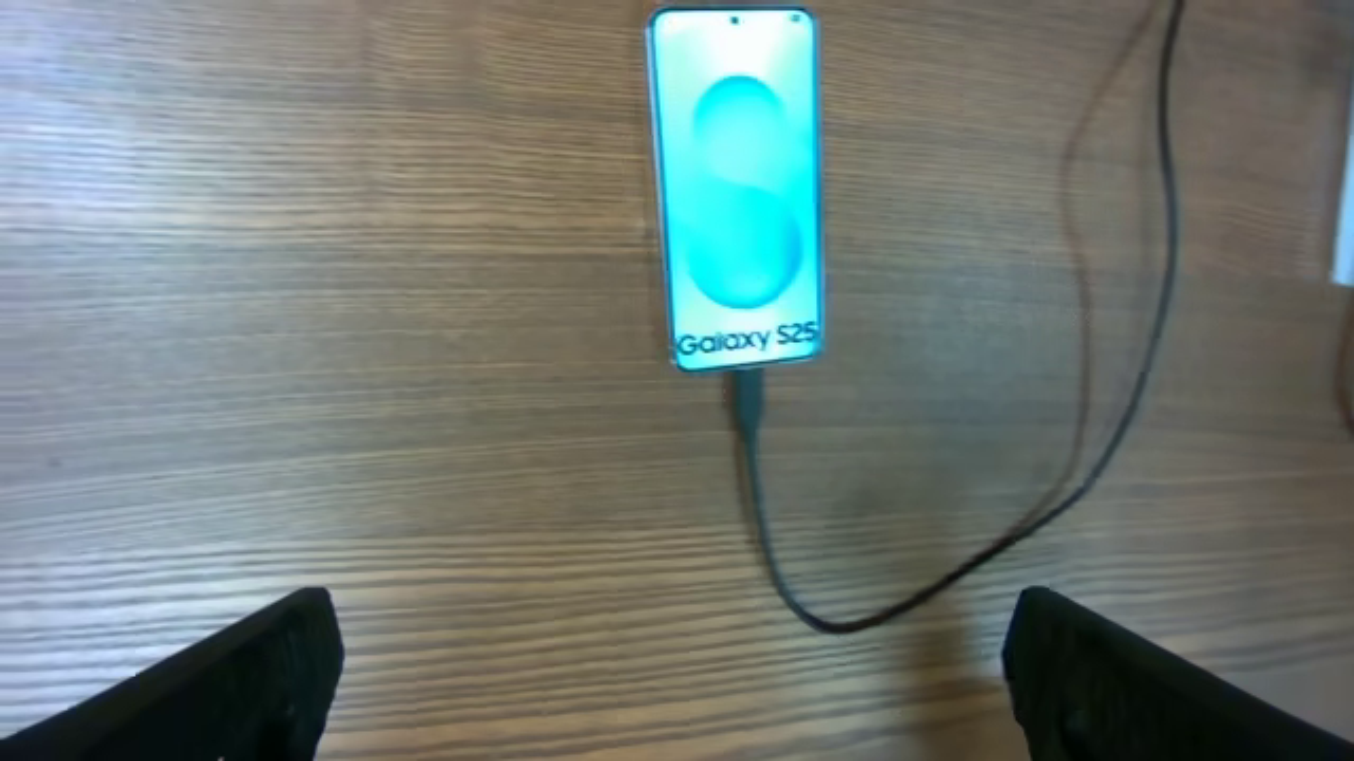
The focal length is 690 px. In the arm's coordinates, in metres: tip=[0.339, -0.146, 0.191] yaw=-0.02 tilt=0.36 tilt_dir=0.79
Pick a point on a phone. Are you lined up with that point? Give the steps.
Phone: at (730, 53)
Going straight down, the gripper lands at: (554, 368)
Error right in the image: about 0.071 m
Error up in the image: about 0.127 m
Image right, in the arm's axes = (cos(yaw), sin(yaw)) = (cos(-0.02), sin(-0.02)) = (1.000, -0.020)
Image up, in the arm's axes = (-sin(yaw), cos(yaw)) = (0.020, 1.000)
Move = error right * image right + error up * image up = 0.071 * (1.000, -0.020) + 0.127 * (0.020, 1.000) = (0.074, 0.126) m
Target = tip + move = (0.339, -0.146) + (0.074, 0.126) = (0.413, -0.020) m
Distance to move = sqrt(0.074^2 + 0.126^2) = 0.146 m
Lined up (within 0.02 m)? 0.146 >= 0.02, so no
